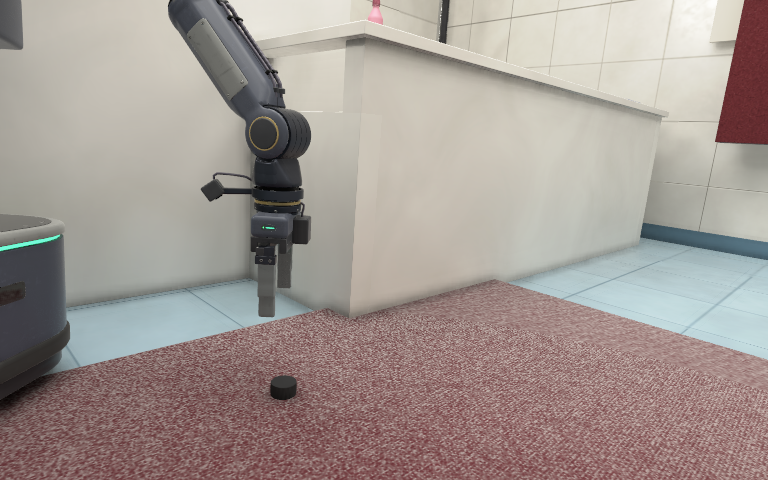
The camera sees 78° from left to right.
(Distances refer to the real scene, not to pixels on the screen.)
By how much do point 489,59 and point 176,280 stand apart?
956 mm

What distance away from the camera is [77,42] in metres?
0.963

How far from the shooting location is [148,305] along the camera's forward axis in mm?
1090

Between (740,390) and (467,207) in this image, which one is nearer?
(740,390)

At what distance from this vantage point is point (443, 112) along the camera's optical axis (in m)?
1.117

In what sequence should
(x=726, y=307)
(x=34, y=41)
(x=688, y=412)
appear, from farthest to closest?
(x=726, y=307) → (x=34, y=41) → (x=688, y=412)

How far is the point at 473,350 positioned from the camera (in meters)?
0.915

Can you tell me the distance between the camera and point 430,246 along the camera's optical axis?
1.181m

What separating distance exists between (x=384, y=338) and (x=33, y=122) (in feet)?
2.676

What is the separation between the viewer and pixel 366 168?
984 millimetres

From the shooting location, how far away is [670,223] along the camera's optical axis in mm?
2408

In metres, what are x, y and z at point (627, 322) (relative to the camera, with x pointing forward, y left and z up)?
(1.131, -0.580, -0.197)

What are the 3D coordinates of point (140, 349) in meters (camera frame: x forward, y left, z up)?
(0.875, 0.449, -0.202)

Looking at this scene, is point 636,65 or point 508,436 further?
point 636,65

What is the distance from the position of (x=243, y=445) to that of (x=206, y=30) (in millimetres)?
524

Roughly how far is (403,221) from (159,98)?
0.628 metres

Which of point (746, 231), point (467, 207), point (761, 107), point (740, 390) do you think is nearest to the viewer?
point (740, 390)

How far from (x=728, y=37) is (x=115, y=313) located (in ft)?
8.587

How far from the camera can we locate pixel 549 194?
1561 millimetres

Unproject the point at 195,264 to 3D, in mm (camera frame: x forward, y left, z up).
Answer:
(1227, 487, -63)

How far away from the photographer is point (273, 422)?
0.643 m

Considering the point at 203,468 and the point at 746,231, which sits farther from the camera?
the point at 746,231

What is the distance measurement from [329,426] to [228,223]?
0.772 meters
